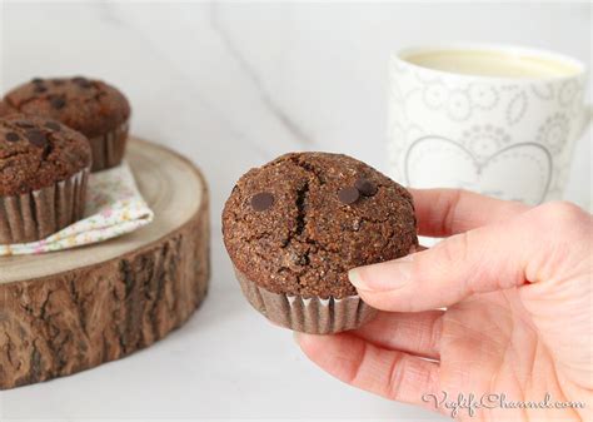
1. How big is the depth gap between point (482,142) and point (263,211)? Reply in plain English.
Point (482,142) sits 9.8 centimeters further back.
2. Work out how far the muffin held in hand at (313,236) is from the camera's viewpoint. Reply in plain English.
I'd say 40.1 centimeters.
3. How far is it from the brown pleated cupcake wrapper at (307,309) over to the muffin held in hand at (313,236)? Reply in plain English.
The distance is about 2.8 centimeters.
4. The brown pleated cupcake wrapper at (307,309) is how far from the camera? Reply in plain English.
41.3 centimeters from the camera.
